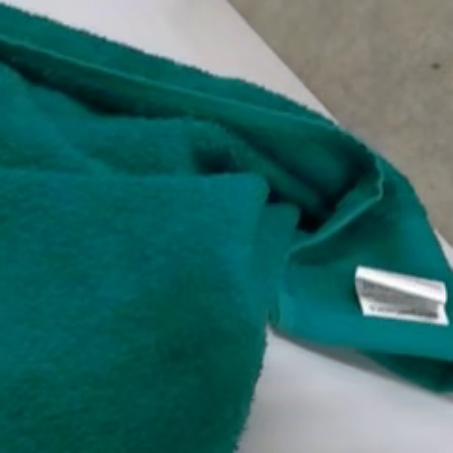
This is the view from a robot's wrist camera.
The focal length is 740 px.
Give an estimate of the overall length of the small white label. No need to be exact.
2 inches
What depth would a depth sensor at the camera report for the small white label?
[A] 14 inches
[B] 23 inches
[A]
